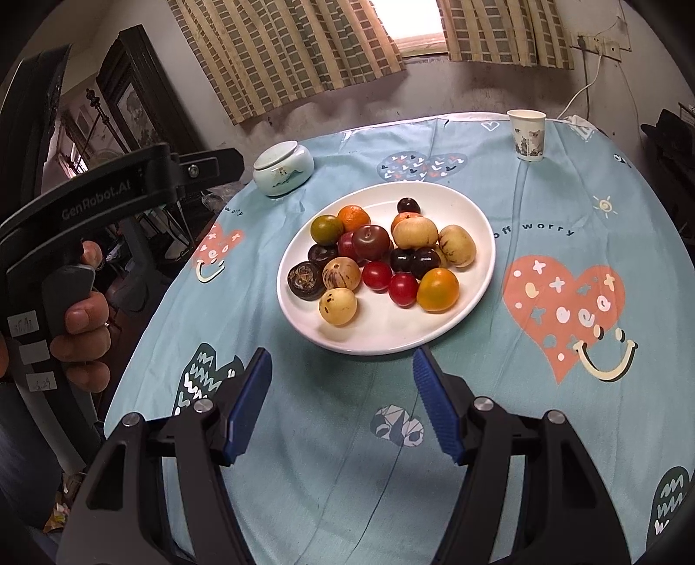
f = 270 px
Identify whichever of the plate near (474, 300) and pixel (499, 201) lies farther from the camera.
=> Pixel (499, 201)
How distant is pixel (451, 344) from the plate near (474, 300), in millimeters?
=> 47 mm
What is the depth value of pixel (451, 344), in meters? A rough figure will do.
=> 0.23 m
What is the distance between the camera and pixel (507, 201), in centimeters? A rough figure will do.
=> 31 cm
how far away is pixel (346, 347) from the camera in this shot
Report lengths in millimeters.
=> 231 mm
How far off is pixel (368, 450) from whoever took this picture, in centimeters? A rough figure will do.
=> 20 cm
